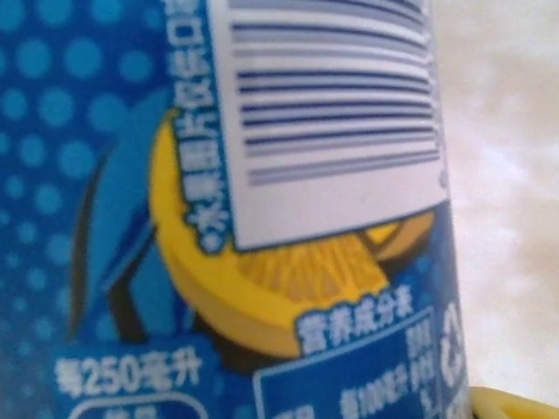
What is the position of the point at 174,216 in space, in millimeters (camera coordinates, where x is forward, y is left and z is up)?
(53, 10, -1)

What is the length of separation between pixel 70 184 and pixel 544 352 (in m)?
0.209

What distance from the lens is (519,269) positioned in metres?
0.215

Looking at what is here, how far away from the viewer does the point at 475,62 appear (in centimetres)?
22.5

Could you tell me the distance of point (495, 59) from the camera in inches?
8.88

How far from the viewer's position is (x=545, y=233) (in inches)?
8.53

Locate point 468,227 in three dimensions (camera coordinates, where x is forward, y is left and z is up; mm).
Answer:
(217, -75, -7)

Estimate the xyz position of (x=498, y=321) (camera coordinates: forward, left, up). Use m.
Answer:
(0.213, -0.086, -0.044)

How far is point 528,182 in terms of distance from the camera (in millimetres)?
219

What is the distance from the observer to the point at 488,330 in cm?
21.2

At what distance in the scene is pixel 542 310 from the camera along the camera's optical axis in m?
0.213

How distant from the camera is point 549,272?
21.5 centimetres

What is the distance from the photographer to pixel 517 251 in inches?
8.50
